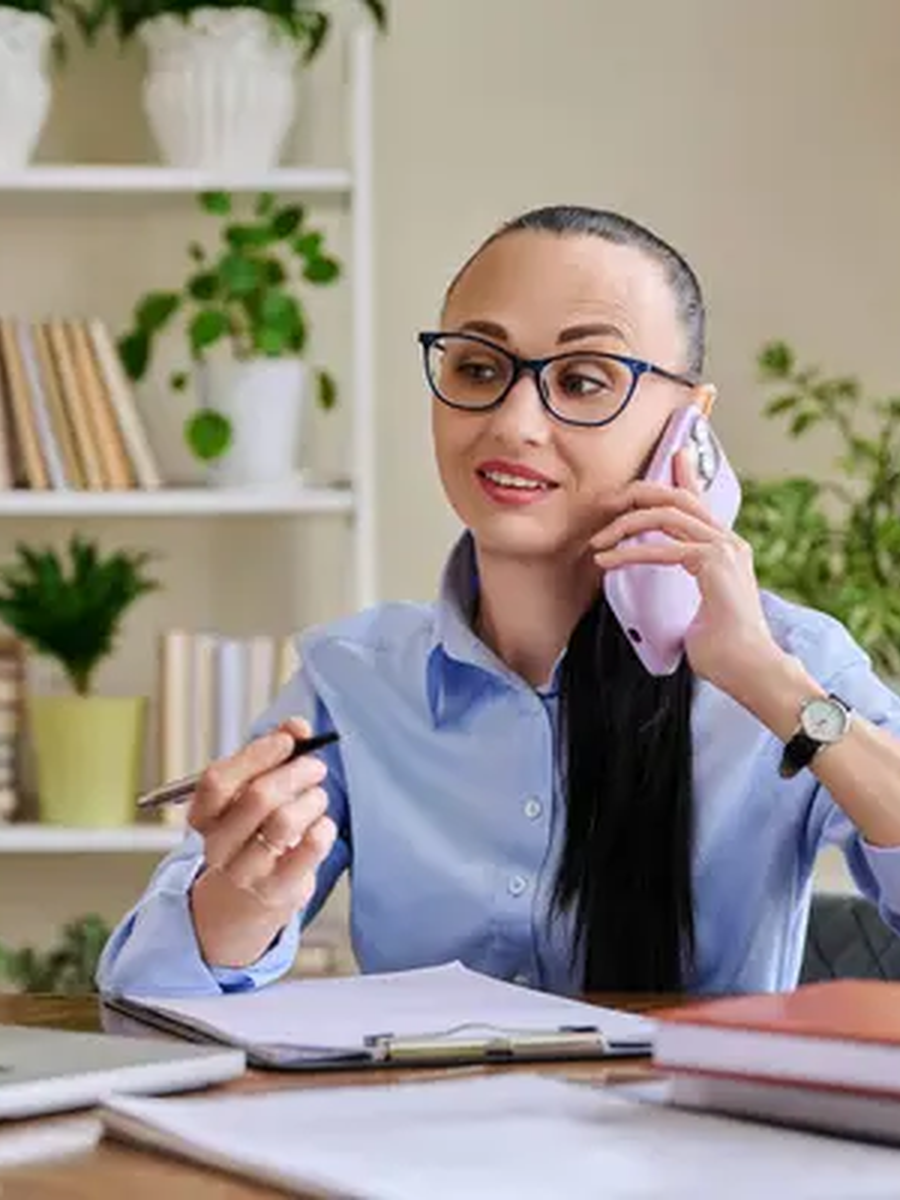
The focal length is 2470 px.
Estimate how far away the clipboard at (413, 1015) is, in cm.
126.3
